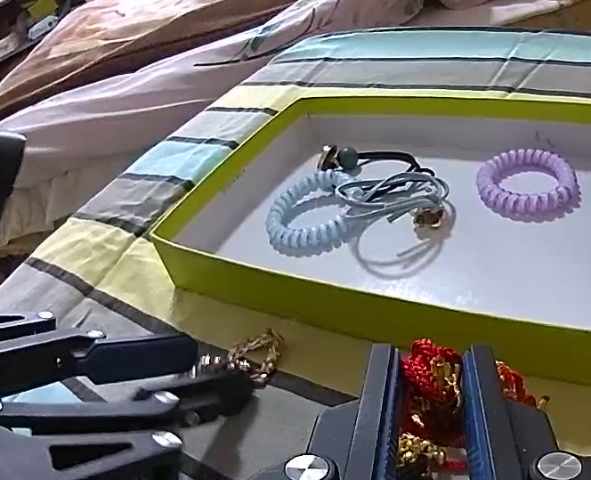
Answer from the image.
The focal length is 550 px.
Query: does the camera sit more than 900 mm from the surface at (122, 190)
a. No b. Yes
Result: a
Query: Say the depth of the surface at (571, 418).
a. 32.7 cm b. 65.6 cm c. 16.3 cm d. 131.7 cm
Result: c
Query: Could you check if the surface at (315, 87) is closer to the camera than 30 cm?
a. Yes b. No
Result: b
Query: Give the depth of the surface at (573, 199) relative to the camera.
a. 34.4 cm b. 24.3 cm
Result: b
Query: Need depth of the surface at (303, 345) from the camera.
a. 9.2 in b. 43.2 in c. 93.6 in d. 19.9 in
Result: a
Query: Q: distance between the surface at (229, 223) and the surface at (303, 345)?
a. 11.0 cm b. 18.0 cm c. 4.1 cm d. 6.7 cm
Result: a
